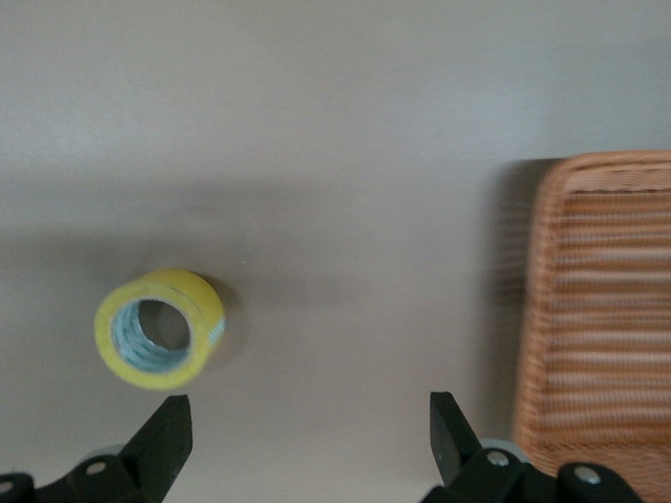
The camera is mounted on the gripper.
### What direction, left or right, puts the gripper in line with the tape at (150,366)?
left

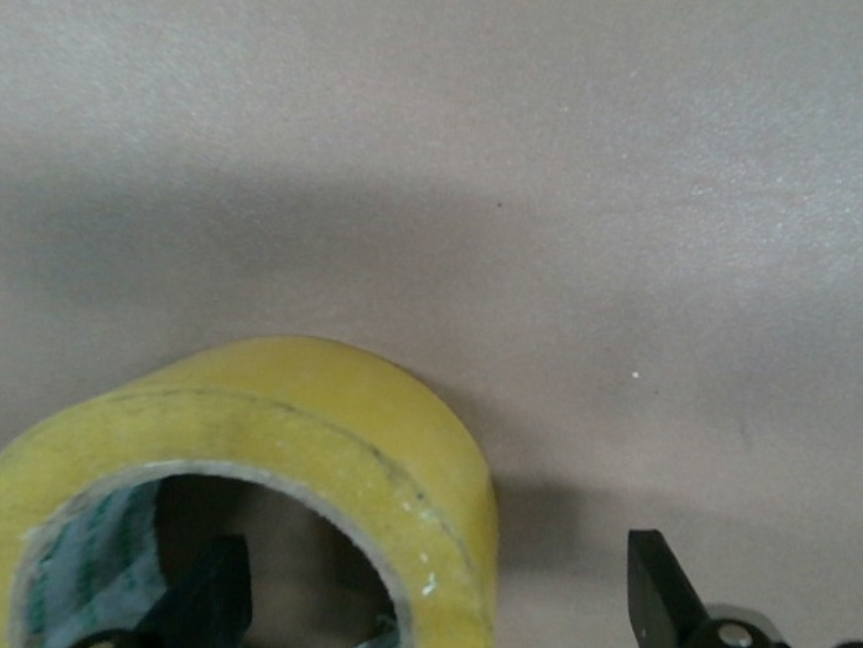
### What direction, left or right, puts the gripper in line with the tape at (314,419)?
left

